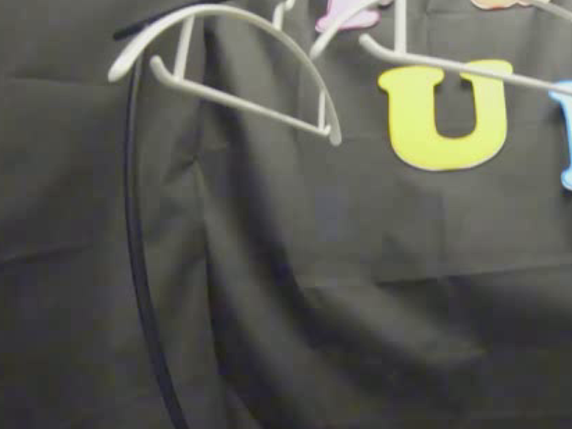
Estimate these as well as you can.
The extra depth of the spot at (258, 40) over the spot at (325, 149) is 0.16 m.
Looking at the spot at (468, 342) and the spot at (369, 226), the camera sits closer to the spot at (468, 342).
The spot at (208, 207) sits 1.13 m from the camera.
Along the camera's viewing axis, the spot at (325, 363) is 0.94 m out.
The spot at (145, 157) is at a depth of 1.07 m.
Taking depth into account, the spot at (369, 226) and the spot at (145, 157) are 0.59 m apart.
